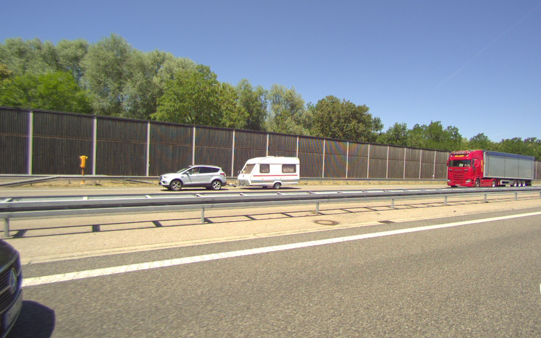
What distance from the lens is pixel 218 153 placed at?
94.3 feet

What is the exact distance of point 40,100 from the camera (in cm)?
2227

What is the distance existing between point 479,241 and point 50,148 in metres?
26.7

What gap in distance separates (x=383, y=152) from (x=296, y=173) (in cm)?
2316

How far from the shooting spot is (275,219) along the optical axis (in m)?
8.16

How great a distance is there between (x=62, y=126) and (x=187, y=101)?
9.83m

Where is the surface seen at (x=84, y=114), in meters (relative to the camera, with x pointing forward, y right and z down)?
(23.08, -14.78, -4.12)

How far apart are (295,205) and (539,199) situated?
15.3m

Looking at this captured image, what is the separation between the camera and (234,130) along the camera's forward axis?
29.6 m

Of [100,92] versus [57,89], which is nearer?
[57,89]

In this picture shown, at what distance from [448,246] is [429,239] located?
522 mm

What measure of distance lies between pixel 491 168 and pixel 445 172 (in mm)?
18582

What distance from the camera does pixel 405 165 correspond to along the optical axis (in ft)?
144

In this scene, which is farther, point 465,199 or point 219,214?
point 465,199

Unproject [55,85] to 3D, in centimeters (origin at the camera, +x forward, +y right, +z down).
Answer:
(2323, -1709, -639)

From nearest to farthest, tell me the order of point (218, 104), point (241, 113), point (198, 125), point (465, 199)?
point (465, 199)
point (198, 125)
point (218, 104)
point (241, 113)

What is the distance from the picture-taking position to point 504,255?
5.15 m

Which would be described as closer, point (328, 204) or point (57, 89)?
point (328, 204)

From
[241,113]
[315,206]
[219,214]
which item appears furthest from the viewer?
[241,113]

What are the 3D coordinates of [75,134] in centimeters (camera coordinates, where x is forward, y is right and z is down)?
(2291, -1536, -264)

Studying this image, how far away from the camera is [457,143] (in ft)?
205

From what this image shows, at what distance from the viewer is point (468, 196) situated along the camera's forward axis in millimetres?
15228

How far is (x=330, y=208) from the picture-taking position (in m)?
10.4
